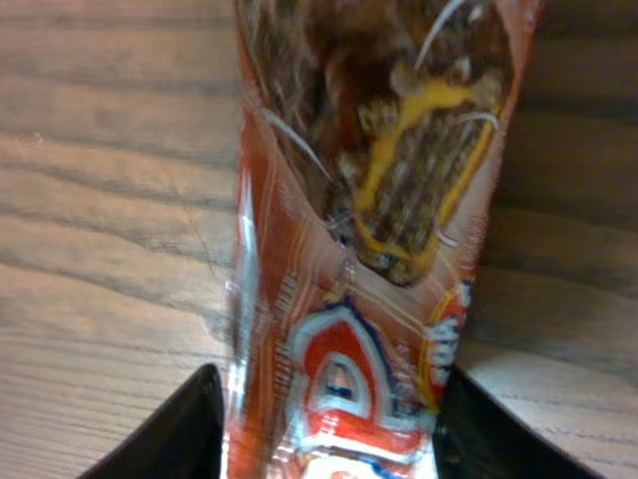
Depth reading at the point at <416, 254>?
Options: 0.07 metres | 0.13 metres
0.07 metres

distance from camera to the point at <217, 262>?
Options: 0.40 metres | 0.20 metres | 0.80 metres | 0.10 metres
0.10 metres

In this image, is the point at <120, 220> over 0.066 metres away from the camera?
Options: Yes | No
Yes

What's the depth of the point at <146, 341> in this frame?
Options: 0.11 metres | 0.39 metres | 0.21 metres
0.11 metres

